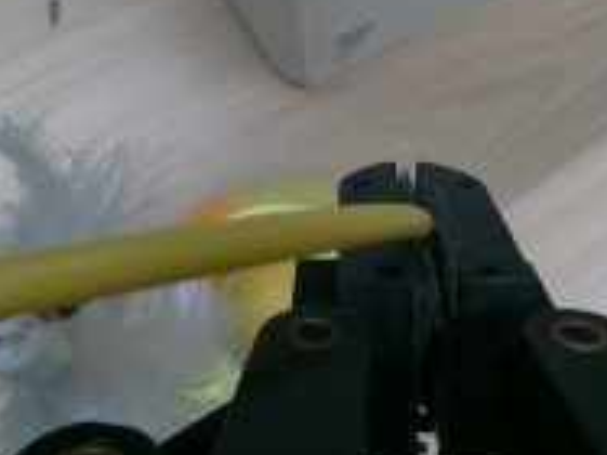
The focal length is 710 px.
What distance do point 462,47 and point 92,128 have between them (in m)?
0.173

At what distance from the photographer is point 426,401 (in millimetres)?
87

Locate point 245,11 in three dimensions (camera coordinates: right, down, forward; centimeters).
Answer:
(-2.5, -9.4, 30.4)

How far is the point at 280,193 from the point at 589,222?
0.459 ft

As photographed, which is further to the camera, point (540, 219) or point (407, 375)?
point (540, 219)

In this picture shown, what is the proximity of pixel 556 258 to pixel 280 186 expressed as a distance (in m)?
0.127

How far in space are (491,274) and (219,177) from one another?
0.238m

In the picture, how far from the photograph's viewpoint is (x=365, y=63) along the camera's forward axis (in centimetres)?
32.1

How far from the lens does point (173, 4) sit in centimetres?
32.5

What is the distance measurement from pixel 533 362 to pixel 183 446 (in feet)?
0.117

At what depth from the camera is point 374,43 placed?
11.93 inches

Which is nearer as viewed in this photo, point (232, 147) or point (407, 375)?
point (407, 375)

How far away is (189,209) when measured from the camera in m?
0.311

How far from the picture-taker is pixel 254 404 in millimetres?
66

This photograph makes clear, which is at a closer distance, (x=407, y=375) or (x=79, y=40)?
(x=407, y=375)

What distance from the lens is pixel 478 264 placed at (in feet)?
0.277

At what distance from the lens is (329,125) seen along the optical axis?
317 millimetres

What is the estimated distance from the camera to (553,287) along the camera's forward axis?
30.8cm

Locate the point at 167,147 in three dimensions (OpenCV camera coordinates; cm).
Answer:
(-6.0, -3.6, 31.4)

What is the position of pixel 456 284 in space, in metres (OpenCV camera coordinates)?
(0.018, 0.007, 0.083)

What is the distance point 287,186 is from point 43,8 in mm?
140
